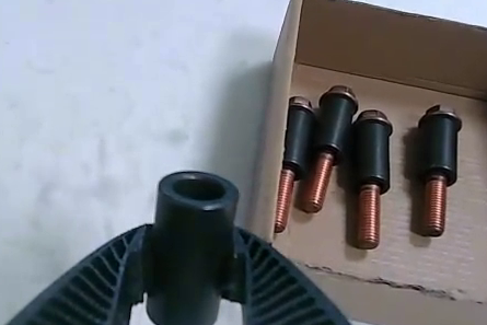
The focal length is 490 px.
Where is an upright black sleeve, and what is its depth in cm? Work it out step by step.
Position in the image: (194, 250)
Endpoints: (143, 250), (234, 255)
Apparent size = √((234 − 143)² + (255 − 250)²) = 91 px
Physical size ≈ 2.3 cm
Depth = focal length × physical size / apparent size = 490 × 2.3 / 91 = 12.4 cm
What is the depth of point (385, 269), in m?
0.222
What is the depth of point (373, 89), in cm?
28.2
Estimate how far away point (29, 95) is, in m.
0.263
